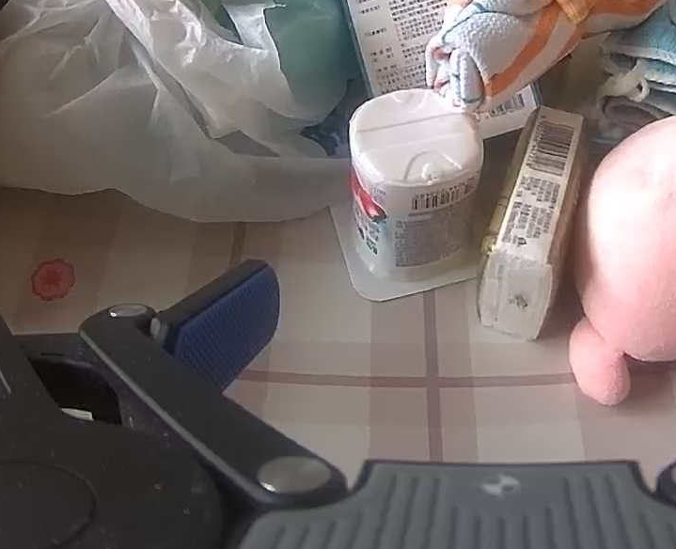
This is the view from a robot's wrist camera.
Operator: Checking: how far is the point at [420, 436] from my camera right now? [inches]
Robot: 9.5 in
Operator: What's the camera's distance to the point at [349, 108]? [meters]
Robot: 0.293 m
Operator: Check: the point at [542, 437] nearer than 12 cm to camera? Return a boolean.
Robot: false
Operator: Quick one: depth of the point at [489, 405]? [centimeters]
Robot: 24.6 cm
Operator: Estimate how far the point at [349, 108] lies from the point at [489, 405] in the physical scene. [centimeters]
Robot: 13.5 cm
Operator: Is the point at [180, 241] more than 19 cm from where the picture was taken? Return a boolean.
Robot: true
